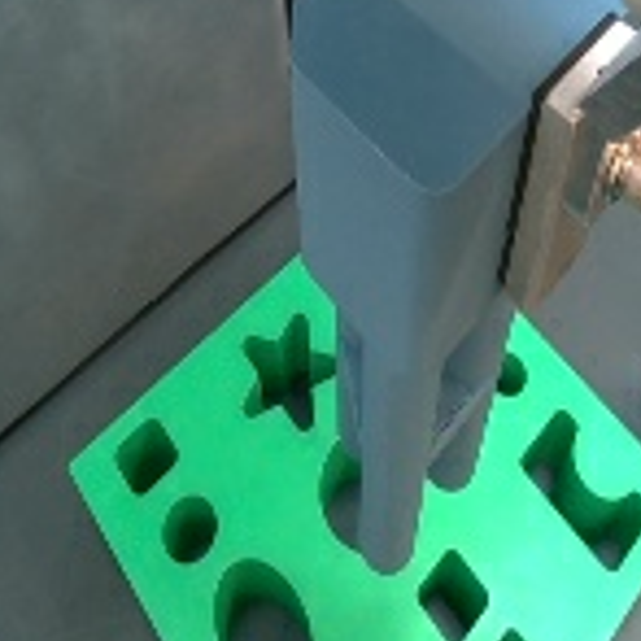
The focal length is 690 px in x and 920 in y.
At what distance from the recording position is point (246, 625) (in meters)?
0.370

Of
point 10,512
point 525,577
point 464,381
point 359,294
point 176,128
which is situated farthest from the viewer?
point 176,128

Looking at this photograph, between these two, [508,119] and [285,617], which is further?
[285,617]

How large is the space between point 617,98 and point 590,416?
27.9cm

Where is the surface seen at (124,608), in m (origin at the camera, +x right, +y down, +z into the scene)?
(-0.105, 0.116, 0.379)

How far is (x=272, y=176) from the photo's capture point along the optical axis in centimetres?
48.7

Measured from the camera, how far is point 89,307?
43.4 cm

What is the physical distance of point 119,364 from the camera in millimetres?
444

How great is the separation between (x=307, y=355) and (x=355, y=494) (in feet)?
0.238

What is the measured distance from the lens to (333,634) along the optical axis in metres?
0.321

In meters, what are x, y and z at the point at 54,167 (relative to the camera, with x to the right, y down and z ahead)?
(-0.155, -0.067, 0.409)

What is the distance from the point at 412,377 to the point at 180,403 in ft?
0.776

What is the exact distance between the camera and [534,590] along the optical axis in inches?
12.78

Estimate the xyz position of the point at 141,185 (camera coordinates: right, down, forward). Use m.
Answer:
(-0.112, -0.064, 0.439)

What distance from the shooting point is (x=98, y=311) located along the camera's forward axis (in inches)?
17.19

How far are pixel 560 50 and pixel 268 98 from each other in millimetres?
371

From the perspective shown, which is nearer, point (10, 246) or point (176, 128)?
point (10, 246)

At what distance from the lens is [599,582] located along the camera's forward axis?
325 mm

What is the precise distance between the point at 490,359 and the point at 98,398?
30.4cm

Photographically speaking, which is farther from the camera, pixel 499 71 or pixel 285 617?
pixel 285 617

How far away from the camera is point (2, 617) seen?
0.380m

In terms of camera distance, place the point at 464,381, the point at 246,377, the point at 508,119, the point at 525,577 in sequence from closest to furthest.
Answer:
the point at 508,119, the point at 464,381, the point at 525,577, the point at 246,377

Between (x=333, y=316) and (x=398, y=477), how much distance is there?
0.210m
